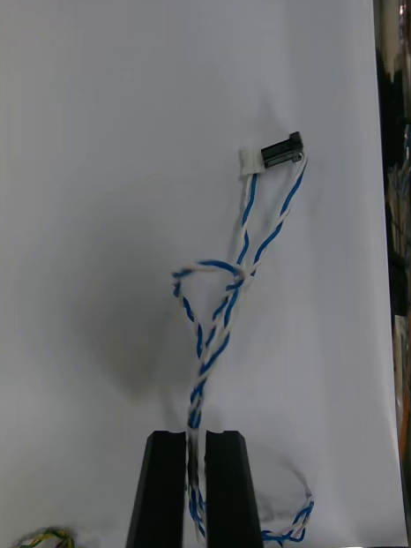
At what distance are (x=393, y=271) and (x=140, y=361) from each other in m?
0.087

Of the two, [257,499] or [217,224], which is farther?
[257,499]

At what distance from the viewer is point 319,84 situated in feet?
0.310

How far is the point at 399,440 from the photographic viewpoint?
0.433 feet

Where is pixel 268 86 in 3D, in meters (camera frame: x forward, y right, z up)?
(0.094, 0.017, 0.050)

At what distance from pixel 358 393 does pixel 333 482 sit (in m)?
0.041

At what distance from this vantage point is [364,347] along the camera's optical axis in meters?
0.120

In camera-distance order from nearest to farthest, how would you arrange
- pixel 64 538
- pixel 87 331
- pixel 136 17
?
pixel 136 17 < pixel 87 331 < pixel 64 538

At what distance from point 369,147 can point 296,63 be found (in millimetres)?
31

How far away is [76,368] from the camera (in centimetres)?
11.3

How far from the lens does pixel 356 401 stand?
12.6 centimetres

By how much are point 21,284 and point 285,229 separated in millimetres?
81

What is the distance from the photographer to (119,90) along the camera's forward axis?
0.091 meters

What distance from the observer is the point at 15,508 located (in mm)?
128

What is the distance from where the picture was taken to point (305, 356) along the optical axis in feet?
0.391

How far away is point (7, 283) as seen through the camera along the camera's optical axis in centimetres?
10.3

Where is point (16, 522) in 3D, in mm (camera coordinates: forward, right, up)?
(130, -72, -95)

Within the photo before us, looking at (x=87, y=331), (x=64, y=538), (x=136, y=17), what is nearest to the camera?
(x=136, y=17)

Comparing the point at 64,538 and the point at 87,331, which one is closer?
the point at 87,331

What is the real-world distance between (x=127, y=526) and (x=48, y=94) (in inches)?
6.04

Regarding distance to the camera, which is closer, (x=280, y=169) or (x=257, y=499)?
(x=280, y=169)

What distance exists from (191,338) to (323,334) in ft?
0.144

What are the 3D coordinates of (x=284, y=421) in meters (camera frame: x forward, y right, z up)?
(0.126, 0.028, -0.053)
